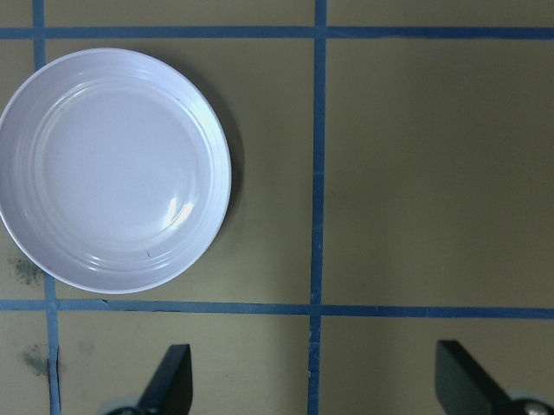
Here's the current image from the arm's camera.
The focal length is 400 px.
Calculate the distance from the spot at [297, 290] to the spot at [533, 106].
A. 101.4 cm B. 50.6 cm C. 25.2 cm D. 12.6 cm
-> C
Please tell me the depth of the spot at [221, 255] as seen from the camera.
A. 21.4 cm B. 35.2 cm C. 13.1 cm
-> B
Calculate the distance from the spot at [384, 15] to the spot at [282, 341].
A. 29.2 cm B. 16.5 cm C. 51.5 cm
-> A
Q: distance between the spot at [151, 144] and the spot at [221, 255]?
A. 11.2 cm B. 5.3 cm
-> A
How far away from the viewer does the spot at [533, 106] sit?
A. 33.1 cm B. 20.1 cm
-> A
What's the depth to the spot at [384, 15]?
A. 56.0 cm B. 32.8 cm
-> B
